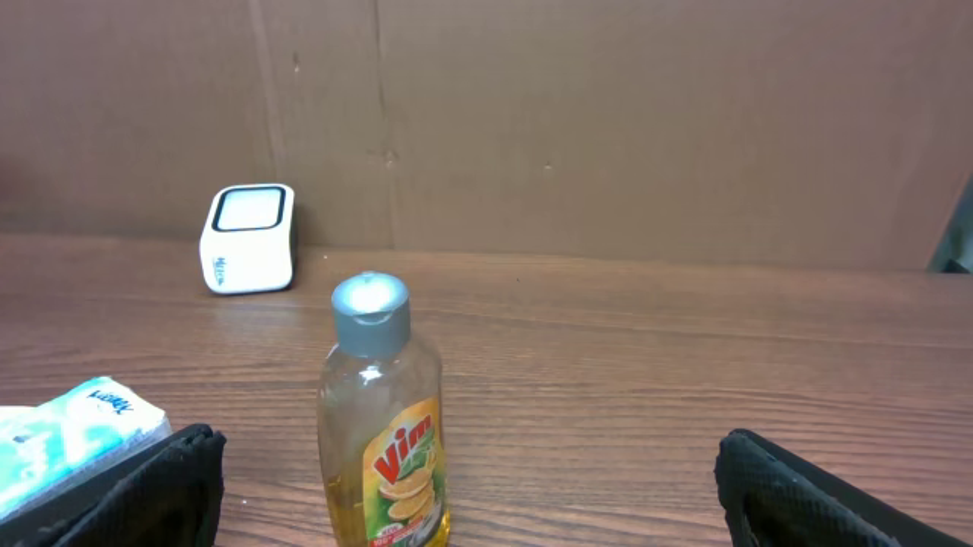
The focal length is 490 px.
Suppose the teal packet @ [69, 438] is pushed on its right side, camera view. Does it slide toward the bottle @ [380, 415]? No
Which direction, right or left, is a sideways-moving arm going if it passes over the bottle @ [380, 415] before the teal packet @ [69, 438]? Left
